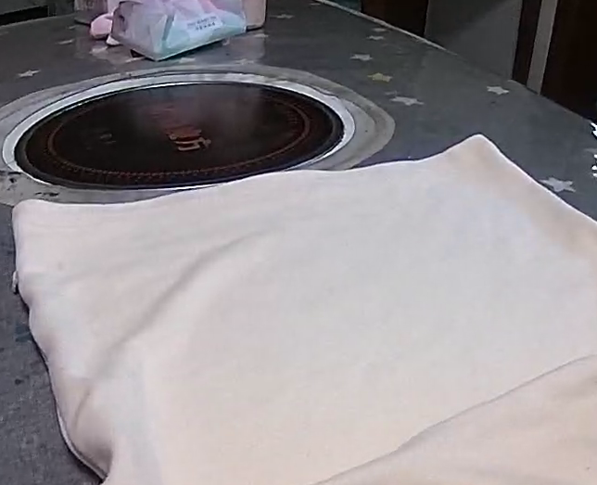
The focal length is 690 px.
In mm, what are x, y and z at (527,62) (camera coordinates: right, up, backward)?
(885, 758, -2614)

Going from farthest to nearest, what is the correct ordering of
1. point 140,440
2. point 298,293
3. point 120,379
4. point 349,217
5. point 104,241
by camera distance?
point 349,217 > point 104,241 > point 298,293 > point 120,379 > point 140,440

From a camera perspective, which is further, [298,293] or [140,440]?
[298,293]

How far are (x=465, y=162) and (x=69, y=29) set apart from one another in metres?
0.646

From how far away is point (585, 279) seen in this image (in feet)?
1.017

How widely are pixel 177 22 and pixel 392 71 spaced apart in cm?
21.8

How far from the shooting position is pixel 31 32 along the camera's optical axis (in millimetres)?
858

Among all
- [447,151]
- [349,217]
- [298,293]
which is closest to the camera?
[298,293]

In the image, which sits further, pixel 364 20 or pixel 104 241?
pixel 364 20

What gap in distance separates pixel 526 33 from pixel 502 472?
2697 mm

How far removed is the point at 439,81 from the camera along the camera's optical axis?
63.9 centimetres

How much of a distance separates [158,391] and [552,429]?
0.437ft

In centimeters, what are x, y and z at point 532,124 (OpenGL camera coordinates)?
(18.8, 10.3, -54.1)

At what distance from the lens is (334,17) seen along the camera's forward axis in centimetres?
91.9

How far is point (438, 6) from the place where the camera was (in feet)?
10.081

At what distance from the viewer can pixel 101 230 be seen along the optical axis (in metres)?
0.325

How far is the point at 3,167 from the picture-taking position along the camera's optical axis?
0.438m

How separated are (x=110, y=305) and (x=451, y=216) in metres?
0.183

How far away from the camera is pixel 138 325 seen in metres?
0.261

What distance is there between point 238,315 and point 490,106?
0.389m

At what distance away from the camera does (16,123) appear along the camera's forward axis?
1.709ft

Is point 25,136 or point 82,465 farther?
point 25,136

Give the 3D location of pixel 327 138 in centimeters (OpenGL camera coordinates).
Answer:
(1.9, 7.3, -48.0)
